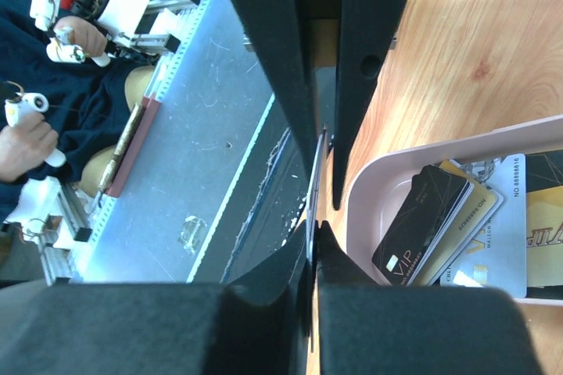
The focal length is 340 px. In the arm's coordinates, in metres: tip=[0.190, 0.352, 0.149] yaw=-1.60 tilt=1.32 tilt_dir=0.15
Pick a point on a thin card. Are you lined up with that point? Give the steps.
Thin card: pixel (489, 265)
Going straight down, the gripper lands at: (404, 262)
Gap right in the picture ≈ 0.050 m
Gap up in the picture ≈ -0.007 m
Picture right, in the arm's axes = (cos(yaw), sin(yaw)) = (cos(-1.60), sin(-1.60)) = (-0.029, -1.000)
Picture up, in the arm's axes = (-sin(yaw), cos(yaw)) = (1.000, -0.029)
Move = gap right × picture right + gap up × picture up = 0.050 × (-0.029, -1.000) + (-0.007) × (1.000, -0.029) = (-0.008, -0.050) m
Goal = tip + move = (0.190, 0.352) + (-0.008, -0.050) = (0.182, 0.302) m
Length of the move = √((-0.008)² + (-0.050)²) = 0.051 m
Lined up (within 0.02 m)? 0.051 ≥ 0.02, so no
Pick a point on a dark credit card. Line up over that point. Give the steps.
Dark credit card: pixel (554, 171)
Going straight down, the gripper lands at: (404, 262)
Gap right in the picture ≈ 0.095 m
Gap up in the picture ≈ 0.044 m
Picture right, in the arm's axes = (cos(yaw), sin(yaw)) = (cos(-1.60), sin(-1.60)) = (-0.029, -1.000)
Picture up, in the arm's axes = (-sin(yaw), cos(yaw)) = (1.000, -0.029)
Move = gap right × picture right + gap up × picture up = 0.095 × (-0.029, -1.000) + 0.044 × (1.000, -0.029) = (0.041, -0.096) m
Goal = tip + move = (0.190, 0.352) + (0.041, -0.096) = (0.231, 0.256) m
Length of the move = √(0.041² + (-0.096)²) = 0.104 m
Lined up already (within 0.02 m)? 0.104 ≥ 0.02, so no
